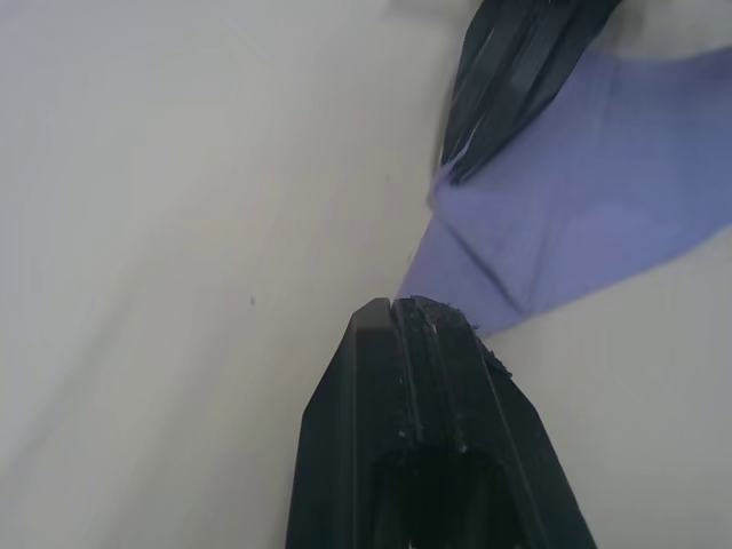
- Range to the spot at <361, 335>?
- The spot at <361, 335> sits about 7.0 cm away.
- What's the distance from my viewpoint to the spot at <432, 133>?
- 14.6 cm, roughly.
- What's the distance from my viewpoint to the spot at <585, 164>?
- About 12.2 cm from the camera.
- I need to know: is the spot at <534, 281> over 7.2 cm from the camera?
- yes
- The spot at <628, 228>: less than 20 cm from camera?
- yes
